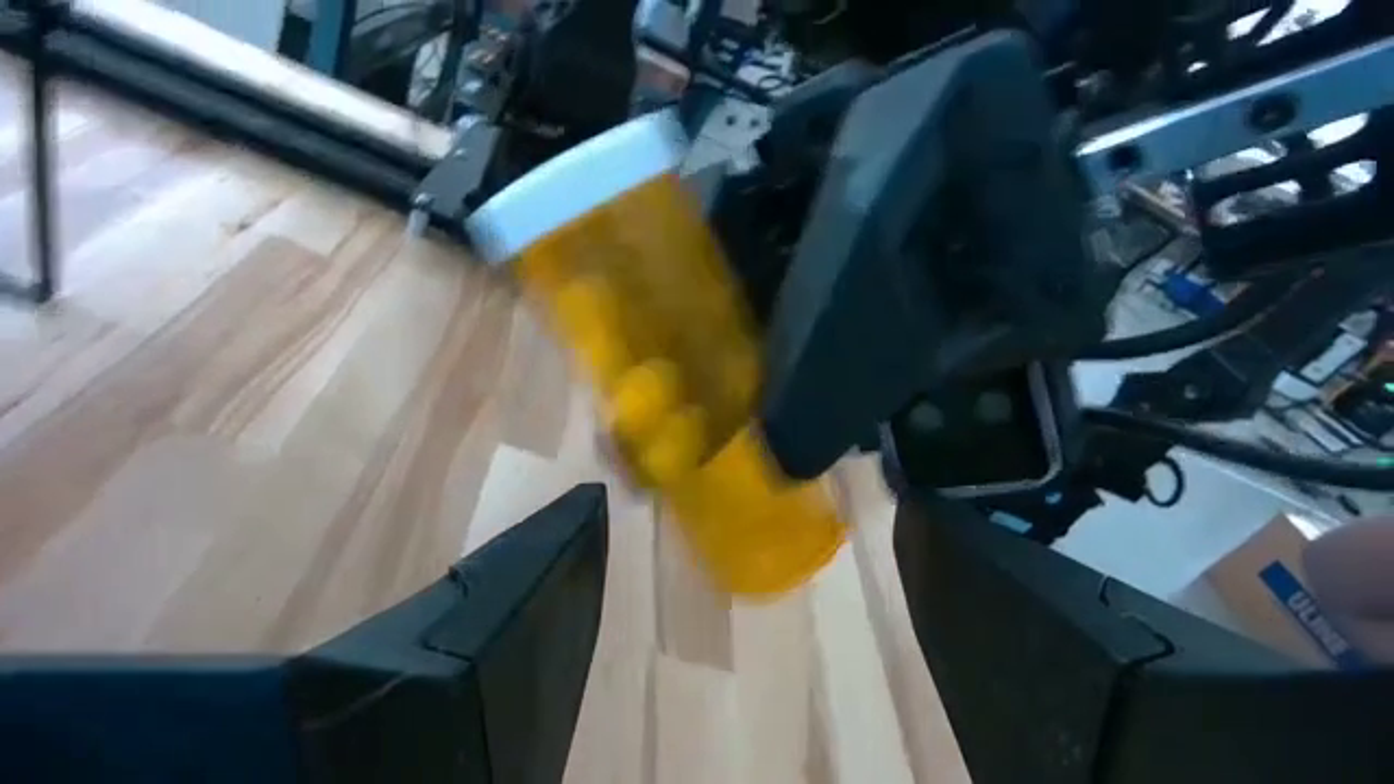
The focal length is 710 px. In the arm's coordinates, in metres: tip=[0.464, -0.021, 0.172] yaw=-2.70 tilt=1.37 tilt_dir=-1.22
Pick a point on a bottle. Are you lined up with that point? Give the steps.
Bottle: at (656, 371)
Going straight down, the gripper lands at: (767, 521)
Error right in the image ≈ -0.026 m
Error up in the image ≈ -0.004 m
Image right, in the arm's axes = (cos(yaw), sin(yaw)) = (cos(-2.70), sin(-2.70)) = (-0.904, -0.427)
Image up, in the arm's axes = (-sin(yaw), cos(yaw)) = (0.427, -0.904)
Move = error right × image right + error up × image up = -0.026 × (-0.904, -0.427) + (-0.004) × (0.427, -0.904) = (0.022, 0.015) m
Goal = tip + move = (0.464, -0.021) + (0.022, 0.015) = (0.486, -0.006) m
Length of the move = √(0.022² + 0.015²) = 0.027 m
Lined up (within 0.02 m)? 0.027 ≥ 0.02, so no
